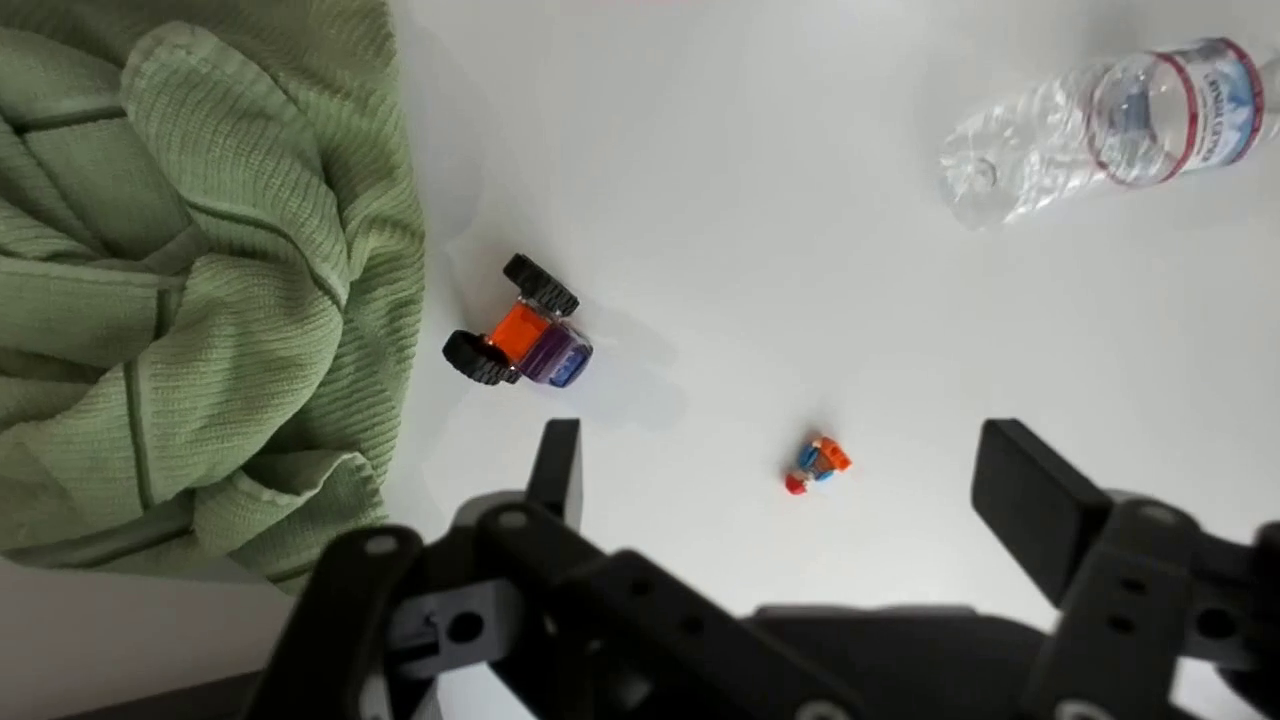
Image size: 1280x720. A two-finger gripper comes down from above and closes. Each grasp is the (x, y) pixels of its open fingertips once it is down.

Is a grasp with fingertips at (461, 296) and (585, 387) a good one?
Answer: Yes

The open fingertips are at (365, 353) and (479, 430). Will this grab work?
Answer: No

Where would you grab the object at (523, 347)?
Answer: [[419, 340], [605, 333]]

